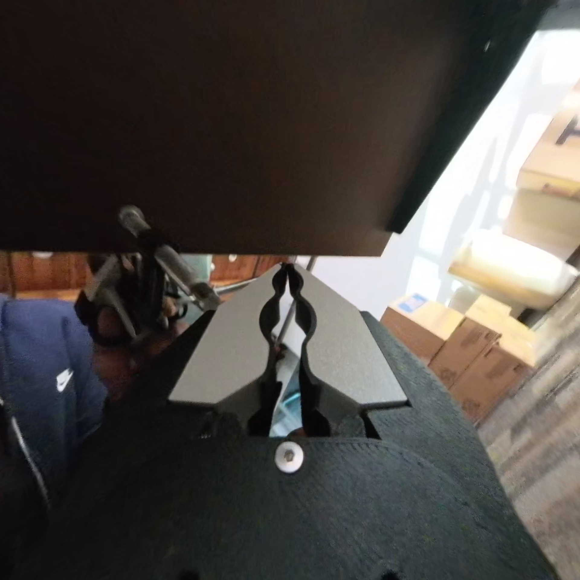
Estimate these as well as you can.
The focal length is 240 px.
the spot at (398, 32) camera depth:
29.2 centimeters
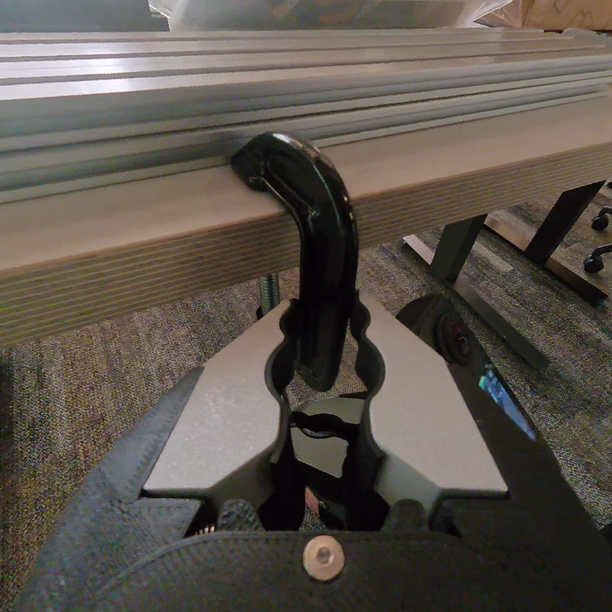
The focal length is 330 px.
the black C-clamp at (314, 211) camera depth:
12.5 centimeters
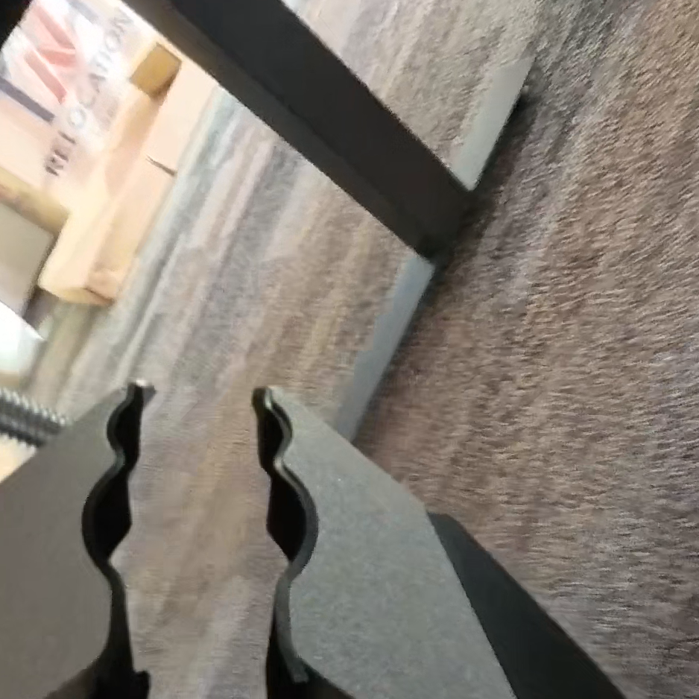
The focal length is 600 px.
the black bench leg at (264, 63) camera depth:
74.2 centimeters
